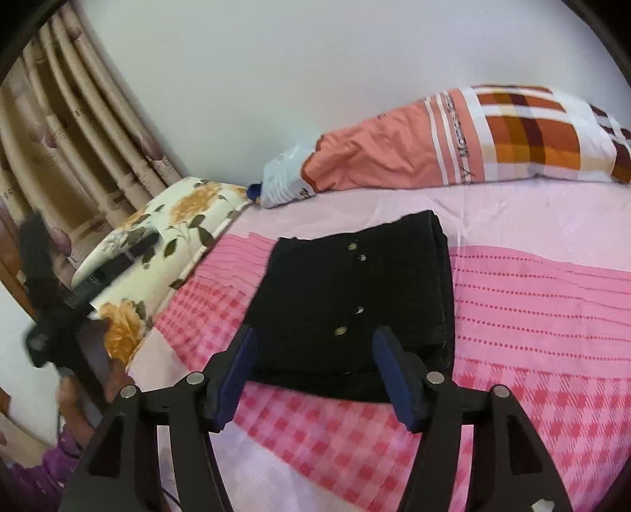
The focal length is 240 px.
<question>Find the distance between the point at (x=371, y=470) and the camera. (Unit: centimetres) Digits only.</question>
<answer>14.6</answer>
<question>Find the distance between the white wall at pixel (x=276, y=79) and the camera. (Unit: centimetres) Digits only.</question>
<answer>47.0</answer>
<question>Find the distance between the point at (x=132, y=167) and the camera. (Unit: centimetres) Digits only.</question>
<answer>72.5</answer>
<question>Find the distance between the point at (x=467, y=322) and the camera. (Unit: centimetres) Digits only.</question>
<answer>20.0</answer>
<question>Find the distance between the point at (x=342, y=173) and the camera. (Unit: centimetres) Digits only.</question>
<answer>46.9</answer>
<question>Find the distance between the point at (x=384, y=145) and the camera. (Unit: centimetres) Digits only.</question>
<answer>38.4</answer>
